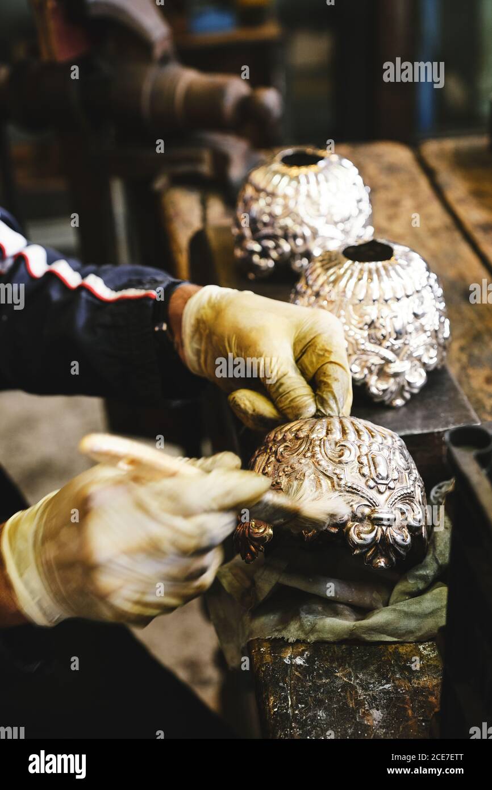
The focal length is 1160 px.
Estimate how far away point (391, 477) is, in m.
0.726
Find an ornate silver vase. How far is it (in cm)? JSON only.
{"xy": [349, 477], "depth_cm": 71.9}
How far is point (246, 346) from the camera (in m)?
0.844
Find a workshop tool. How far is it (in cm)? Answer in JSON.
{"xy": [174, 467], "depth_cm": 65.8}
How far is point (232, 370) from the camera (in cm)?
86.7
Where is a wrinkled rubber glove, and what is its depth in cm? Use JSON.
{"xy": [279, 348], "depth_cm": 83.0}
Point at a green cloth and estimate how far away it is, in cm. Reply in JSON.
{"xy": [325, 617], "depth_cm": 72.1}
